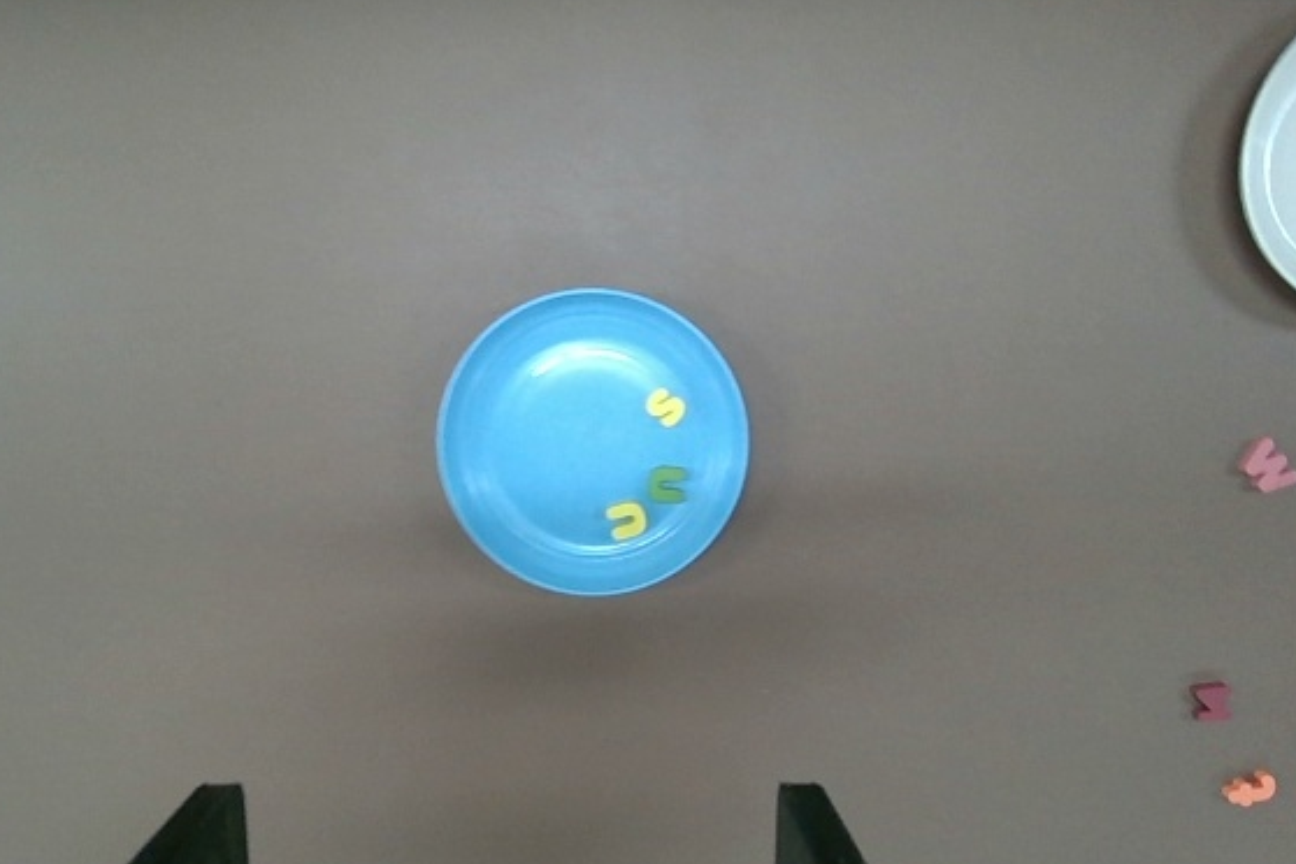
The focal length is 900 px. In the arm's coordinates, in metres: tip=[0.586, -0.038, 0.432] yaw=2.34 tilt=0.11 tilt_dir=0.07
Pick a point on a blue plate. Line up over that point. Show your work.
Blue plate: at (593, 430)
Going straight down, the gripper lands at: (605, 441)
Gap right in the picture ≈ -0.008 m
Gap up in the picture ≈ 0.008 m
Picture right, in the arm's axes = (cos(yaw), sin(yaw)) = (cos(2.34), sin(2.34)) = (-0.696, 0.718)
Picture up, in the arm's axes = (-sin(yaw), cos(yaw)) = (-0.718, -0.696)
Move = gap right × picture right + gap up × picture up = -0.008 × (-0.696, 0.718) + 0.008 × (-0.718, -0.696) = (0.000, -0.011) m
Goal = tip + move = (0.586, -0.038) + (0.000, -0.011) = (0.586, -0.049) m
Length of the move = √(0.000² + (-0.011)²) = 0.011 m
Lined up to begin with (within 0.02 m)? 0.011 < 0.02, so yes
